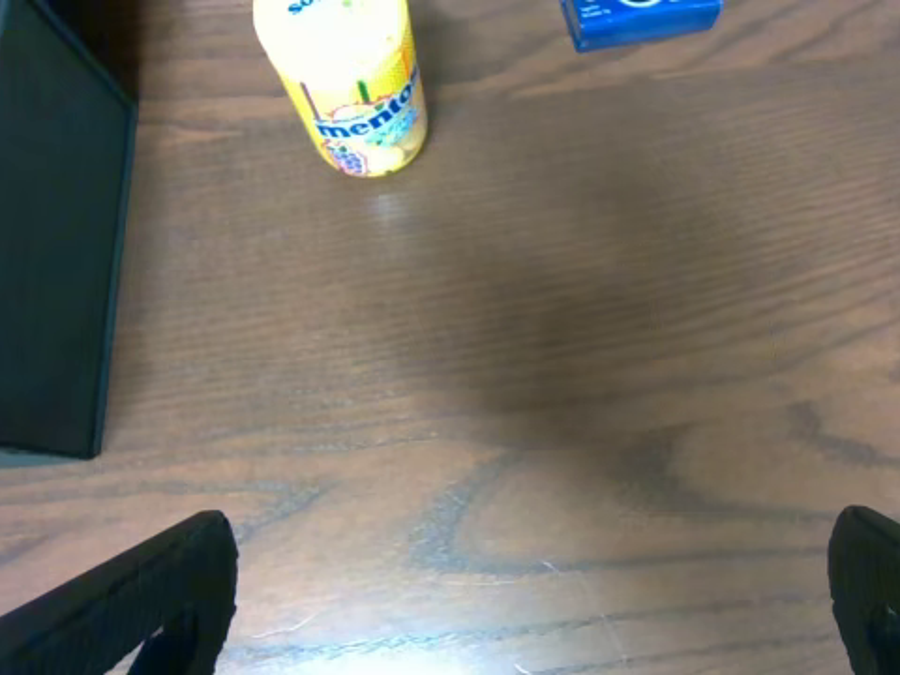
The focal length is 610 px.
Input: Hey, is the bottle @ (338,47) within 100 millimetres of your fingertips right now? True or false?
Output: false
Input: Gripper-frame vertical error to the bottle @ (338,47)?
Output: up by 75 millimetres
